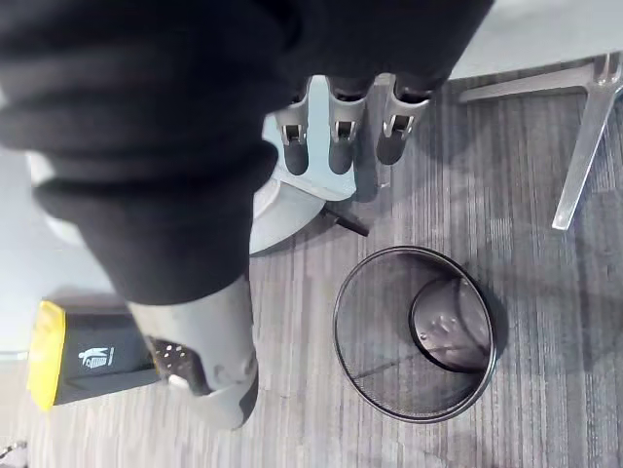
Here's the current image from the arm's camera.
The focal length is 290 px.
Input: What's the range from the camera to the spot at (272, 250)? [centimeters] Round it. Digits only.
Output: 98
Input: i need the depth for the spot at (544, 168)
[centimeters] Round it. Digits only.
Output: 51
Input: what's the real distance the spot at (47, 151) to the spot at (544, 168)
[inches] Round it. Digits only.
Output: 26
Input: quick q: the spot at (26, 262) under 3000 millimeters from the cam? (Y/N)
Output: Y
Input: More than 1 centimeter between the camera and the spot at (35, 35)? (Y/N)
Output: Y
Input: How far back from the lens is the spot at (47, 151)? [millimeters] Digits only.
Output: 40
